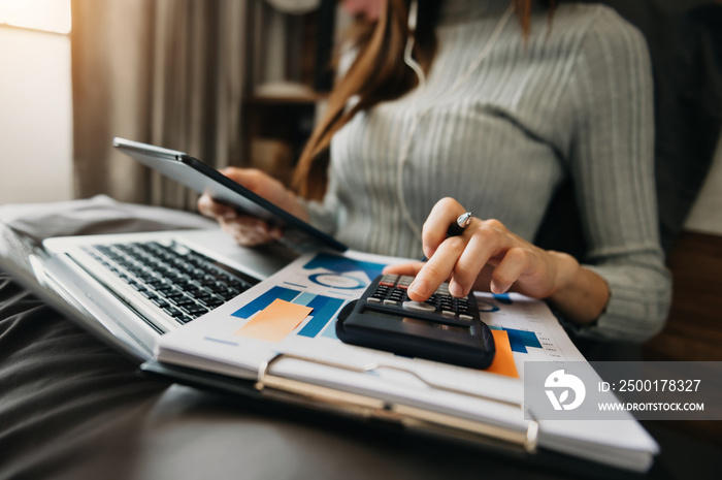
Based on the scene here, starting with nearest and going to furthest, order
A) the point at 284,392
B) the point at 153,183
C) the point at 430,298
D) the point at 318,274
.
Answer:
the point at 284,392 < the point at 430,298 < the point at 318,274 < the point at 153,183

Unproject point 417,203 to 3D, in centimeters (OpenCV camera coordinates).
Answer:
(9, -6, 62)

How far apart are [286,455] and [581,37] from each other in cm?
64

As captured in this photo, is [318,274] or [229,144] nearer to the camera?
[318,274]

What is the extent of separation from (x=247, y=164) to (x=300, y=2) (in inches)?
25.5

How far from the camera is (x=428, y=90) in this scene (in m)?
0.68

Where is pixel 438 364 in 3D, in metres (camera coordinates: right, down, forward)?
(0.05, 0.08, 0.24)

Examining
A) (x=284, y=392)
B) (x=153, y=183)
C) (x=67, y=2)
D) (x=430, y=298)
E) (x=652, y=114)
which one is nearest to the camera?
(x=284, y=392)

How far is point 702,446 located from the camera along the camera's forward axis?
48 cm

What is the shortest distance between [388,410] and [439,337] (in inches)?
2.3

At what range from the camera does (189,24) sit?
1.37 m

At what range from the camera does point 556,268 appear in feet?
1.29

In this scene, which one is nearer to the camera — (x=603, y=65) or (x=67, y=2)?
(x=603, y=65)

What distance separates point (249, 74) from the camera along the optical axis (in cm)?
161

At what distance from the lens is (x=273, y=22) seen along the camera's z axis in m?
1.70

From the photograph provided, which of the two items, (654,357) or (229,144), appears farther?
(229,144)

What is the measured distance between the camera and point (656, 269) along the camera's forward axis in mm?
506

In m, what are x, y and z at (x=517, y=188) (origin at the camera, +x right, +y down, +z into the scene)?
(0.23, -0.08, 0.58)

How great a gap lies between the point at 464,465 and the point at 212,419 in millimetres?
148

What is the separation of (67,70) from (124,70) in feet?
0.57

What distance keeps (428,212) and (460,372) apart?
402 mm

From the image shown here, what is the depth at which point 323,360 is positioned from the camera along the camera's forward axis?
23cm

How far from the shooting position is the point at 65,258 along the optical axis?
1.29ft
